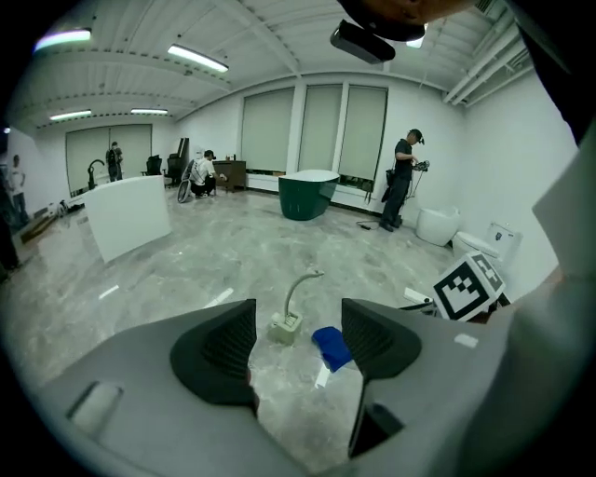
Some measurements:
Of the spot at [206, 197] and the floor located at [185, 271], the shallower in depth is the floor located at [185, 271].
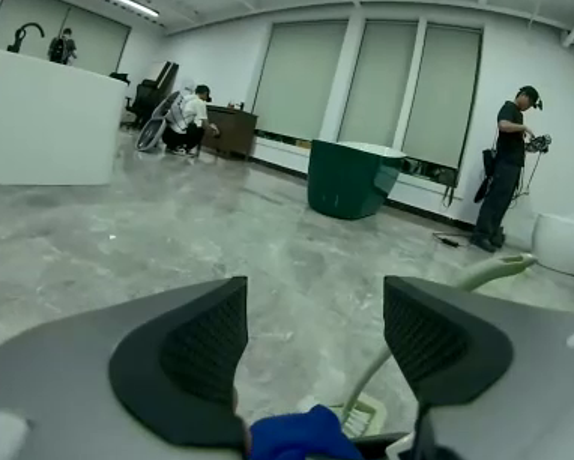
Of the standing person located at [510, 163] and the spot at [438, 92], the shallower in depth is the standing person located at [510, 163].
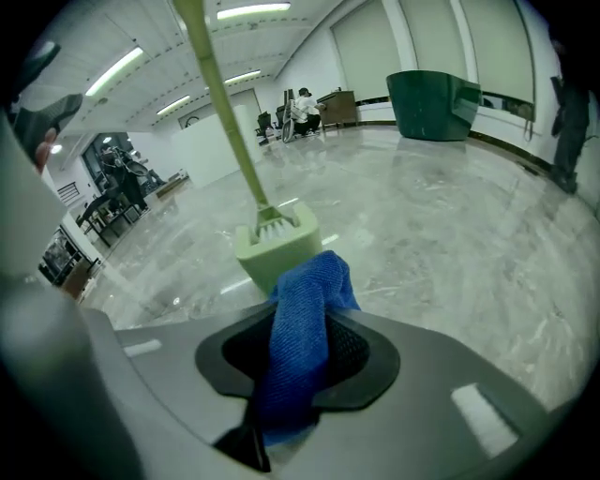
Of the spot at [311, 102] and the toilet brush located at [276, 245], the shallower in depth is the toilet brush located at [276, 245].
